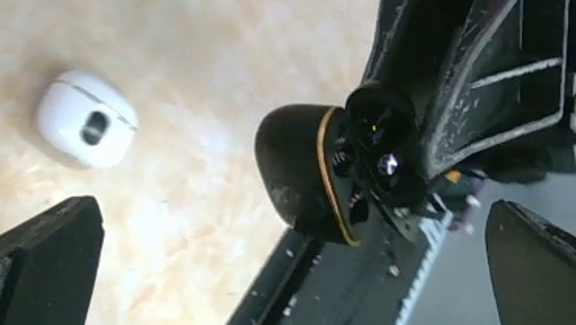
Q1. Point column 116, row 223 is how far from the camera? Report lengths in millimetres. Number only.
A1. 394

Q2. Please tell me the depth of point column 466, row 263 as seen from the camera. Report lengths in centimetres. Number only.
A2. 68.3

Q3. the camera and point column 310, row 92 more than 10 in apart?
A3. yep

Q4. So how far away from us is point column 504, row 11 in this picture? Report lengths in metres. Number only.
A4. 0.224

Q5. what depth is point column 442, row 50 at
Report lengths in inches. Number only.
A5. 10.4

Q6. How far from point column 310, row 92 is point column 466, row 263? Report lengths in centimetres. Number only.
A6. 27.8

